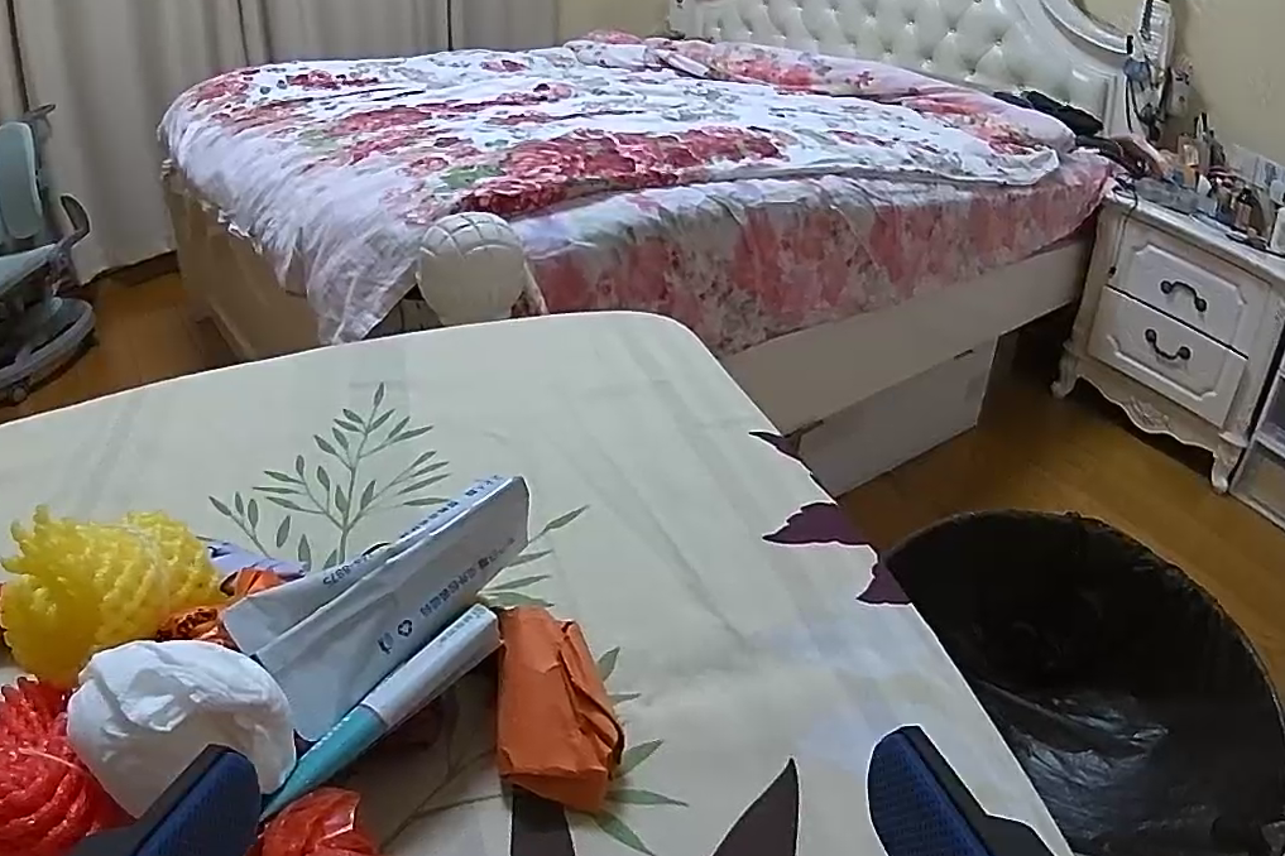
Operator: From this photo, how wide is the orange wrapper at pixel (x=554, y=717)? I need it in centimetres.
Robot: Approximately 3.1 centimetres.
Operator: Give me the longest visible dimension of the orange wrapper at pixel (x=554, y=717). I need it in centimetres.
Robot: Around 5.1 centimetres, longest side.
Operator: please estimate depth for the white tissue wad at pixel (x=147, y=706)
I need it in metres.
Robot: About 0.152 metres from the camera.
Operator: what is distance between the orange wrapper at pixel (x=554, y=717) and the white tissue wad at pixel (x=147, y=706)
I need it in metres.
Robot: It's about 0.104 metres.
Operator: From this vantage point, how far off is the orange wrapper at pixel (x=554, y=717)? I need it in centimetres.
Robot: Approximately 20.4 centimetres.
